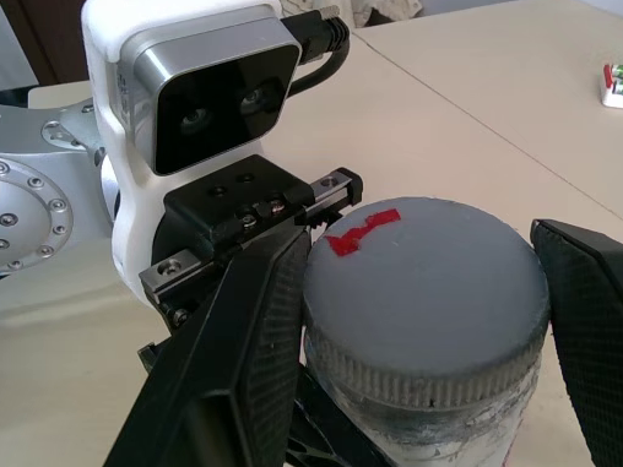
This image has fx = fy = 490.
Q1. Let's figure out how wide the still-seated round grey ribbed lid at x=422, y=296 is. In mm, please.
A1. Something like 45 mm.

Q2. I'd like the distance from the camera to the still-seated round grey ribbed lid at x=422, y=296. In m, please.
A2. Its depth is about 0.089 m.

